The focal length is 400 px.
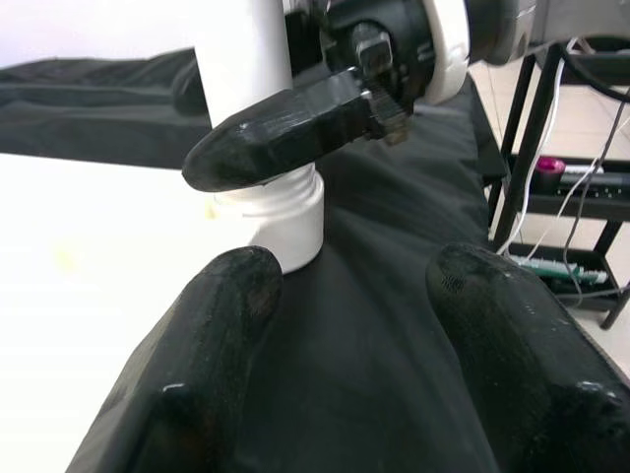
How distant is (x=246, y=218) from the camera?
18.7cm

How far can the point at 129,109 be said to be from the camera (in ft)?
1.204

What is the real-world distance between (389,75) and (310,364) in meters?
0.109

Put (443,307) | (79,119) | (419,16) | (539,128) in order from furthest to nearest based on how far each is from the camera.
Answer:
(539,128), (79,119), (419,16), (443,307)

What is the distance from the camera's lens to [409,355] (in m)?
0.155

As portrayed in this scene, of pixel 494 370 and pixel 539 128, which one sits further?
pixel 539 128

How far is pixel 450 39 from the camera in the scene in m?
0.134

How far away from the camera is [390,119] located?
134 mm

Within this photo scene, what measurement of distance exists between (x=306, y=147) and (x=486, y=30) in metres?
0.079

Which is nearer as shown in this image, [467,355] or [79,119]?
[467,355]

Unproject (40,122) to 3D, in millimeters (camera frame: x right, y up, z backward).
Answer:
(-250, 100, -360)

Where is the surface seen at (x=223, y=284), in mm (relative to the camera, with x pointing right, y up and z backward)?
(-18, -9, -75)

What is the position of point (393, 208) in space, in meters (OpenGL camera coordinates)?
(0.045, 0.015, -0.240)

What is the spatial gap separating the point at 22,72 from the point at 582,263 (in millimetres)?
1078

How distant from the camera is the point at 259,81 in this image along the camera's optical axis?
0.148 meters

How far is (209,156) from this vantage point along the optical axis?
0.429 ft

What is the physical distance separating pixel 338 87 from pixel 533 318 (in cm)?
9.7

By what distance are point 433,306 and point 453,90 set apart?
8.8cm

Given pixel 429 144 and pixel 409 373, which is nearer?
pixel 409 373

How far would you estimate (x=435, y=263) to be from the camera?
0.100 meters

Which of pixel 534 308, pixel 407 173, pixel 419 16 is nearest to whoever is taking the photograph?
pixel 534 308

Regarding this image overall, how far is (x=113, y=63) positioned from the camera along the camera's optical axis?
0.490 meters
